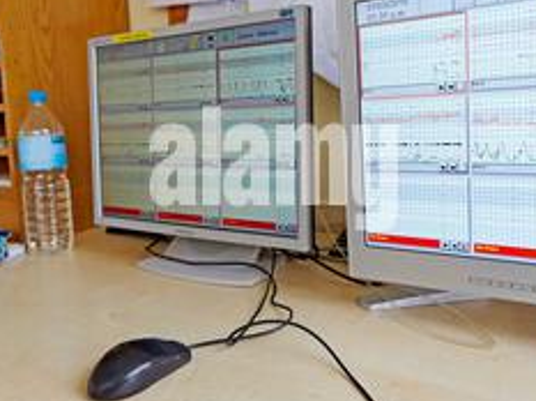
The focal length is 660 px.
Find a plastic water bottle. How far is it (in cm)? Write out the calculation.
Location: (44, 178)
Edge pixels: (37, 91), (51, 252)
Size in the image = √((51 − 37)² + (252 − 91)²) = 162 px
Physical size ≈ 28.5 cm
Distance = focal length × physical size / size in the image = 660 × 28.5 / 162 = 116.1 cm
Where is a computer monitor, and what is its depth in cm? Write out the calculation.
Location: (208, 139)
Edge pixels: (203, 24), (217, 282)
Size in the image = √((217 − 203)² + (282 − 24)²) = 258 px
Physical size ≈ 38.1 cm
Distance = focal length × physical size / size in the image = 660 × 38.1 / 258 = 97.5 cm
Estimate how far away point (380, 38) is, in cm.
77.8
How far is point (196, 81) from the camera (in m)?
0.976
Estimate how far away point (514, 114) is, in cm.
71.0
